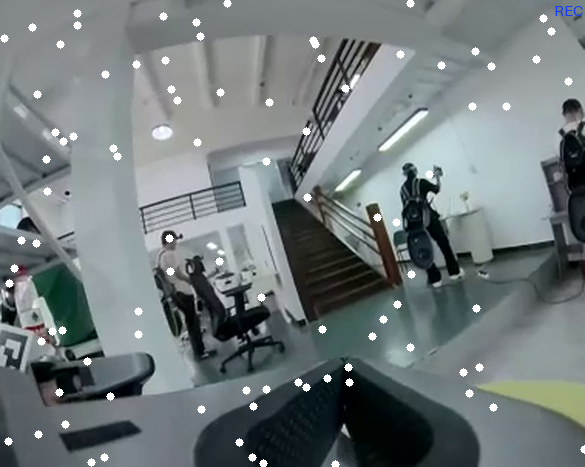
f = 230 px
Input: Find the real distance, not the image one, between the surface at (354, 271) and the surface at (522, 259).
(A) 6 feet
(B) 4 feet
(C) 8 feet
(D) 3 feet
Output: (C) 8 feet
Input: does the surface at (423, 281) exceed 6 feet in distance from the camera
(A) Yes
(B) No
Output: (A) Yes
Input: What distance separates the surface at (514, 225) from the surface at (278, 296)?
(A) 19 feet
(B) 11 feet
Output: (B) 11 feet
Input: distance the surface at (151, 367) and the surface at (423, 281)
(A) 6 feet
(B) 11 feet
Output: (B) 11 feet
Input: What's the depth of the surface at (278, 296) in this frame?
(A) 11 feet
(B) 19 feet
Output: (A) 11 feet
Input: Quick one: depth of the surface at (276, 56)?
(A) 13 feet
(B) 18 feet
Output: (B) 18 feet
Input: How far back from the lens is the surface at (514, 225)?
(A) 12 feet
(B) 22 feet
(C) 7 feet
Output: (C) 7 feet
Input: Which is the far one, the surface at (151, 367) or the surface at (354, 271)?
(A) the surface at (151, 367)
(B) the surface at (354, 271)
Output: (B) the surface at (354, 271)
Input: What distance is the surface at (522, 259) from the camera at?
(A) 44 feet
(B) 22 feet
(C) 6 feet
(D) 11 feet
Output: (C) 6 feet
